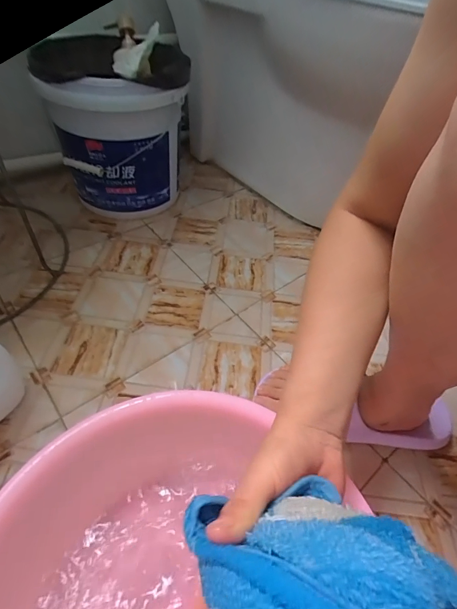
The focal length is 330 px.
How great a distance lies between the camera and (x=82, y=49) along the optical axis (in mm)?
616

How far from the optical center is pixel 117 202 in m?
0.66

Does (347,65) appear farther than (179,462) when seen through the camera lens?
Yes

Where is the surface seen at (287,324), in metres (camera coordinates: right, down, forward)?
(0.100, 0.034, 0.566)

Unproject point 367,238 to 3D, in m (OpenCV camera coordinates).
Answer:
(0.125, -0.059, 0.300)

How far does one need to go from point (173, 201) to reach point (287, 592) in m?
0.72

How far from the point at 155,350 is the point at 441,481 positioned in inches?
16.44

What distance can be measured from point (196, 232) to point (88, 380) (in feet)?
1.20

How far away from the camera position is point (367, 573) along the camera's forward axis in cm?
14.7

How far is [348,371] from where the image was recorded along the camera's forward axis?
0.27m

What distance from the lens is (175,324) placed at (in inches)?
21.51

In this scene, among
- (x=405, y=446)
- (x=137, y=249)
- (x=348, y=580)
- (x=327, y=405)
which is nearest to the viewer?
(x=348, y=580)

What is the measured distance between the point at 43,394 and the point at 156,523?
0.750ft

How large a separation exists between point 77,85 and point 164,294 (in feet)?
1.10

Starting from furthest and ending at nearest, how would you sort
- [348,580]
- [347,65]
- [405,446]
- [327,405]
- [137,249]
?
[347,65]
[137,249]
[405,446]
[327,405]
[348,580]

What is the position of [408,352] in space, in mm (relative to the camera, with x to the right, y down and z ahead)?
(167, 45, 311)

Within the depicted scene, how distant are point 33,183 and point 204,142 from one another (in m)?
0.49

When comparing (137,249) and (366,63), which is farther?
(366,63)

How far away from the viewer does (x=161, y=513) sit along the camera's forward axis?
34.8 cm

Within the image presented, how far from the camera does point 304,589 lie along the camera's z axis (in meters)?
0.14

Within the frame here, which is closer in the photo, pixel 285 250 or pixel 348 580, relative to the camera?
pixel 348 580

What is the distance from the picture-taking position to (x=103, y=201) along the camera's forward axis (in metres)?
0.67

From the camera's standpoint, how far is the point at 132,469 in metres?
0.36
